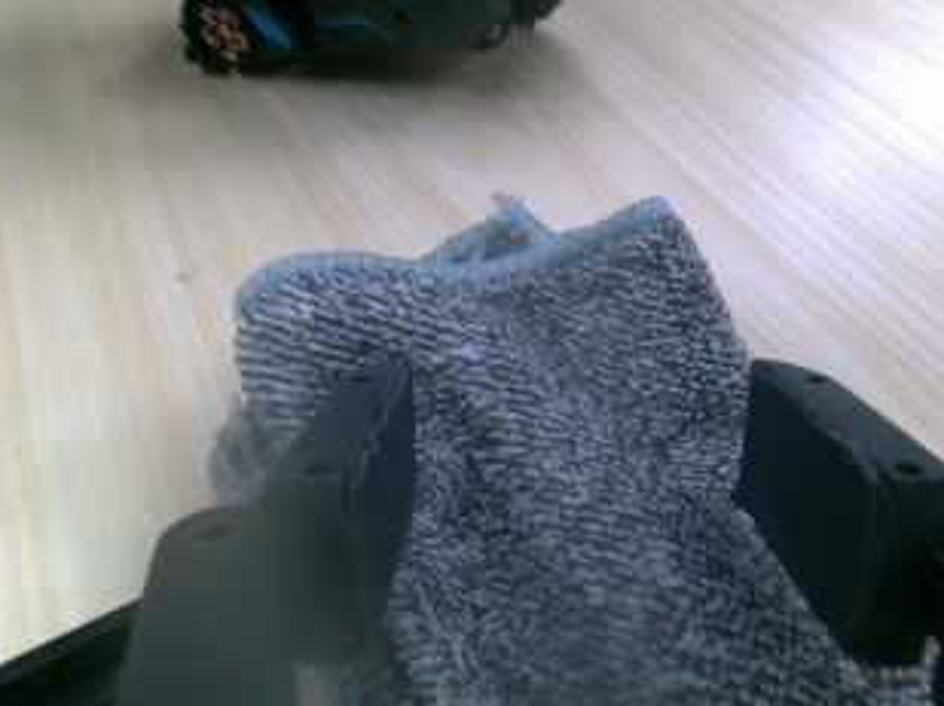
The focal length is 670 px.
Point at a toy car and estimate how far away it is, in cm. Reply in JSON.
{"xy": [248, 38], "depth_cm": 22.5}
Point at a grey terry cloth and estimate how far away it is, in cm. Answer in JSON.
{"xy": [600, 612], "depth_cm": 9.3}
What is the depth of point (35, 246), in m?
0.184
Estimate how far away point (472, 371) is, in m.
0.105
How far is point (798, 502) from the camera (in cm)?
8.4
